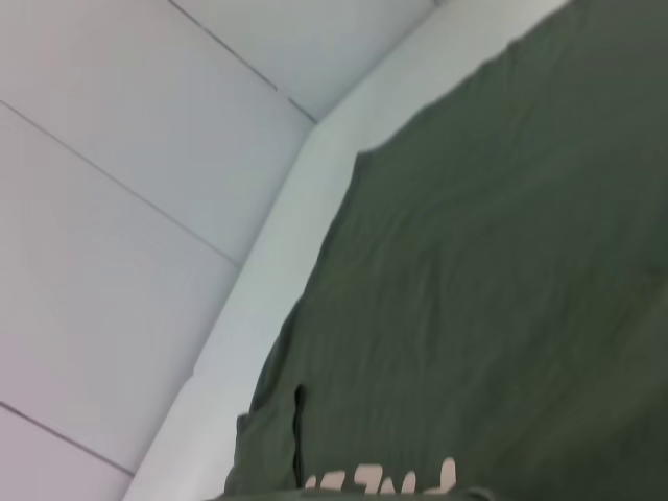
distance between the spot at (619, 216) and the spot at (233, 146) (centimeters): 92.7
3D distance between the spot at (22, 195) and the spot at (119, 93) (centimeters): 25.9
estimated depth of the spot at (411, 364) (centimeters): 45.8
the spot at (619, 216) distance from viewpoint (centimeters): 37.1
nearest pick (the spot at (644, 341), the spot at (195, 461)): spot at (644, 341)
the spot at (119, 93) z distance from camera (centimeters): 110.8
